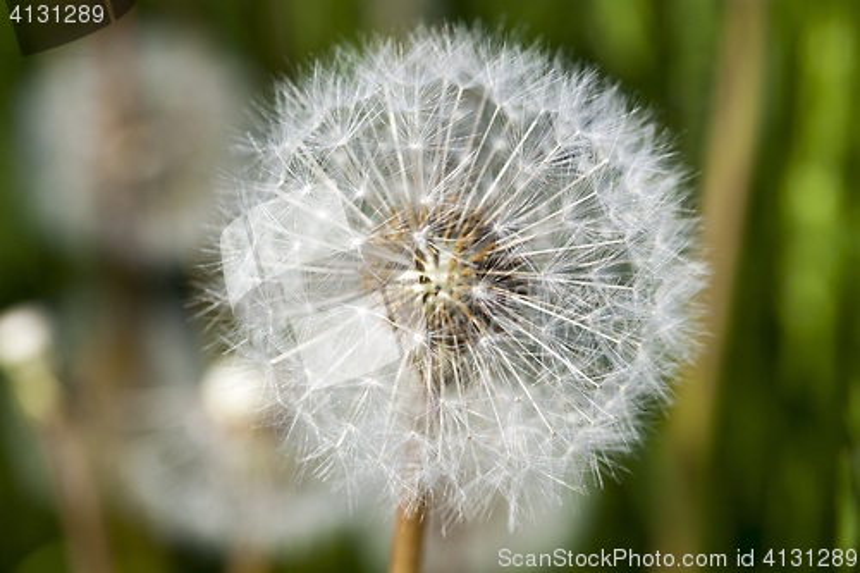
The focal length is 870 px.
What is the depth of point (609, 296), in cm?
8.4
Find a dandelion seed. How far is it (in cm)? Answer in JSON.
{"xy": [461, 271], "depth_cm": 7.8}
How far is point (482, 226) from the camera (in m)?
0.08
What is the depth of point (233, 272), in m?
0.08
